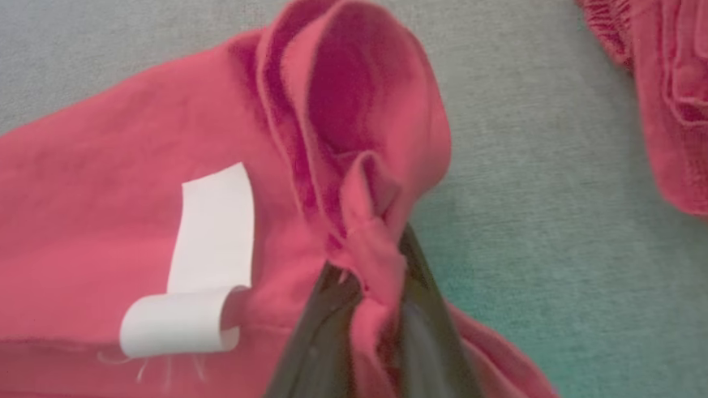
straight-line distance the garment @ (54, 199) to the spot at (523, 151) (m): 0.173
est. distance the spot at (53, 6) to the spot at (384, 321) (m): 0.322
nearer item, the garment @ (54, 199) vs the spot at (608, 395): spot at (608, 395)
